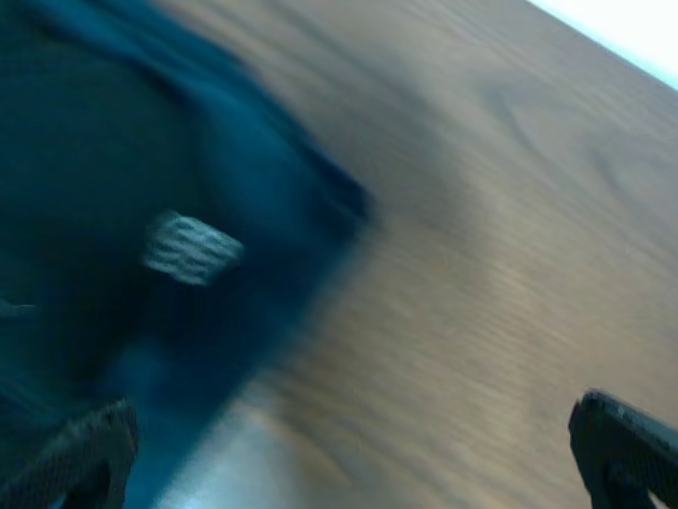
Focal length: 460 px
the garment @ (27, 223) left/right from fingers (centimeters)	15.4 left
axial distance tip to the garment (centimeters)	12.8
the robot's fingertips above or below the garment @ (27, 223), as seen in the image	below
